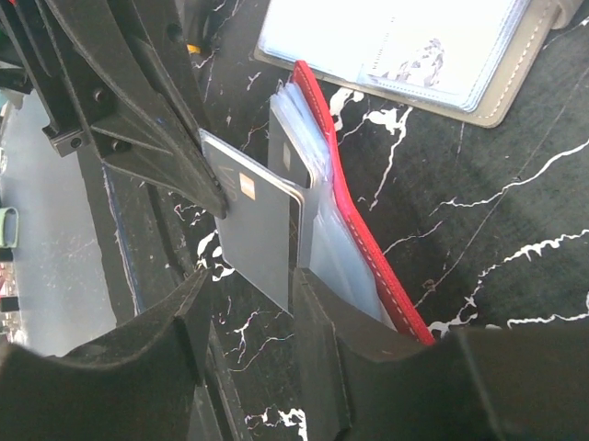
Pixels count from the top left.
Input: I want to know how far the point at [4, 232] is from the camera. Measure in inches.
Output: 27.9 inches
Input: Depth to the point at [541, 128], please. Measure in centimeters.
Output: 16.6 centimeters
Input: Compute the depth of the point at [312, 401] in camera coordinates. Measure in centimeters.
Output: 10.8 centimeters
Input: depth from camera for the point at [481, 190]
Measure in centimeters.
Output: 17.9 centimeters
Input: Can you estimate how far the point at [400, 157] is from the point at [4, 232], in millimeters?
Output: 791 millimeters
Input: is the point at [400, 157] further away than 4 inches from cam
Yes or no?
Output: Yes
